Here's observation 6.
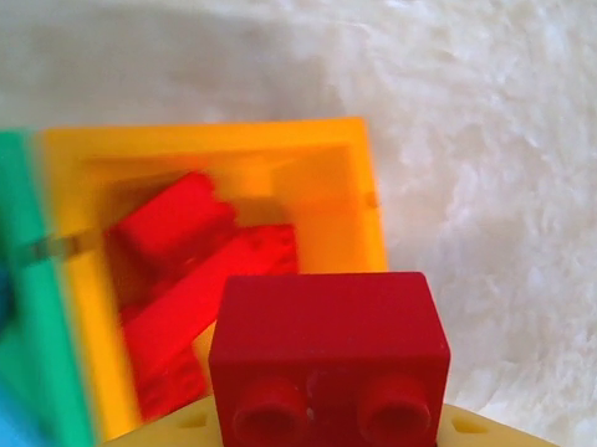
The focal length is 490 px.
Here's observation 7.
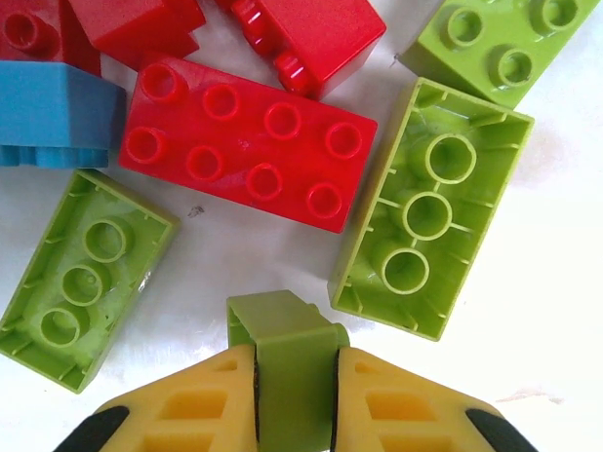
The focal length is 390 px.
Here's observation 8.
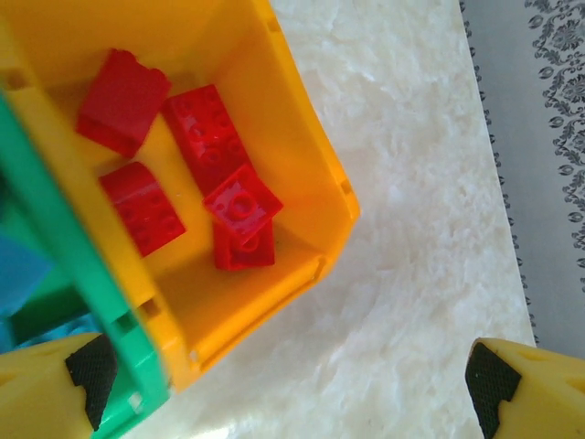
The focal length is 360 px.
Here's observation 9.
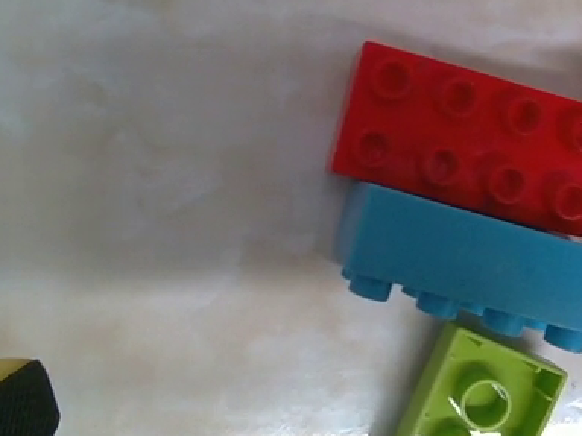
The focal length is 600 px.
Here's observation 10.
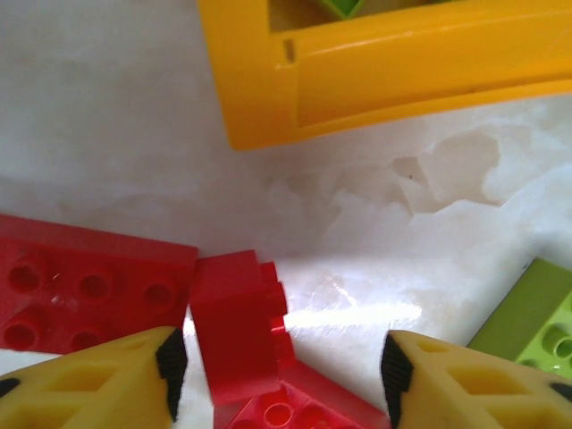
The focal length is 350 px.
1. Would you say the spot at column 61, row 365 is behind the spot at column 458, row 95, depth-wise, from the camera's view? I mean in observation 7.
yes
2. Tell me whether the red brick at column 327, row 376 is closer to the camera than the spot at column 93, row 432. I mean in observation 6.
yes
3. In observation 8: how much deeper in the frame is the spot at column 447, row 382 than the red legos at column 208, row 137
roughly 143 mm
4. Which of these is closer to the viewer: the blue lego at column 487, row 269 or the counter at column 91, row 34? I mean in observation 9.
the blue lego
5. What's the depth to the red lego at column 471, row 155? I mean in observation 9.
roughly 136 mm
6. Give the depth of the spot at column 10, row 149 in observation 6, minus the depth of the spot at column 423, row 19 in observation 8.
-226 mm
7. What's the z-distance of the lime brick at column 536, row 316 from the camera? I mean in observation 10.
roughly 122 mm
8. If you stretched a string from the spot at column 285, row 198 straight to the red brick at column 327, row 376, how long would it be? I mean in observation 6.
roughly 197 mm
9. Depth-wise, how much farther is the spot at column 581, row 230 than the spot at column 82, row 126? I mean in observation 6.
roughly 180 mm
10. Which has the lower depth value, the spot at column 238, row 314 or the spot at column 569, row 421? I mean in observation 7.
the spot at column 238, row 314
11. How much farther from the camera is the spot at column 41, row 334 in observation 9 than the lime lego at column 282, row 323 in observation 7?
70 mm
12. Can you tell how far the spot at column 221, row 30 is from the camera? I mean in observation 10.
roughly 50 mm
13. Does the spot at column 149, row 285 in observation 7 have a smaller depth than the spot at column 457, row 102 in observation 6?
yes
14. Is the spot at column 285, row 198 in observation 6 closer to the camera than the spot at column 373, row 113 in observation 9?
no
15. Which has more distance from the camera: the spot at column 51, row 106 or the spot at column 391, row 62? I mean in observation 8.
the spot at column 391, row 62
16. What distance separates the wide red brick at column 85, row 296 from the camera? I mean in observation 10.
roughly 90 mm
